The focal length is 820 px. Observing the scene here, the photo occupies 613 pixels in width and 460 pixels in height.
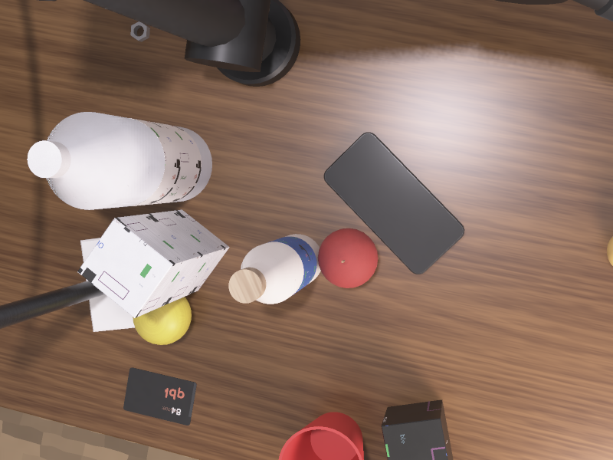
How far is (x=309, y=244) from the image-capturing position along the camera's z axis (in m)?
0.91

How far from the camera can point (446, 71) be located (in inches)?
35.57

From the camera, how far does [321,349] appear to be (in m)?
0.95

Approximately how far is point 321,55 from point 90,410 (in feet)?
1.68

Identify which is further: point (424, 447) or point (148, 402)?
point (148, 402)

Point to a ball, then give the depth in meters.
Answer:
[165,323], 0.917 meters

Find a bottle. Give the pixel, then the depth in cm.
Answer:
(120, 162), 72.1 cm

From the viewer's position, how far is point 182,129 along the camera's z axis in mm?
930

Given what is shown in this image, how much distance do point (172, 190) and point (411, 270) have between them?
277 millimetres

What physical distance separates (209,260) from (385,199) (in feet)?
0.68

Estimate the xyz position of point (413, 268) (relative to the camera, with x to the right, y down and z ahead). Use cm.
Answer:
(11.9, 4.3, 91.6)

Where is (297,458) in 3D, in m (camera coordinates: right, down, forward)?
(-0.010, 0.253, 0.911)

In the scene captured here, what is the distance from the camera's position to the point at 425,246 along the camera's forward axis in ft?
2.99

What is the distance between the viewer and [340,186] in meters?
0.93

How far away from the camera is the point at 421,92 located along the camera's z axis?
0.91 meters

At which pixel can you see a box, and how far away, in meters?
[152, 260], 0.777 meters

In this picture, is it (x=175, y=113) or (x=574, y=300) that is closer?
(x=574, y=300)

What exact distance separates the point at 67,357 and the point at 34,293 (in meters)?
0.09

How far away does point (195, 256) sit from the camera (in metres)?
0.84

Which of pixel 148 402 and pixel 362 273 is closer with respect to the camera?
pixel 362 273
